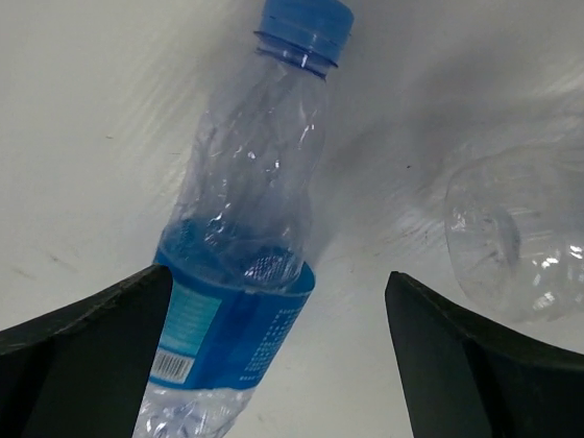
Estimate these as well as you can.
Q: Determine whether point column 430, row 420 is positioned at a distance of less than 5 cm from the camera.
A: No.
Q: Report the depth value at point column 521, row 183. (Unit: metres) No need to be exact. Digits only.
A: 0.19
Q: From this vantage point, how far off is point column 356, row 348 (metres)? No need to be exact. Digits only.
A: 0.23
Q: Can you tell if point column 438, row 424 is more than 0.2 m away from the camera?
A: No.
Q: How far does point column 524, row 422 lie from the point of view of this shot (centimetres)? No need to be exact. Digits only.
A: 6
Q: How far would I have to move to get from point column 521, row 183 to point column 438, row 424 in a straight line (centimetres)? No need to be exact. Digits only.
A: 13
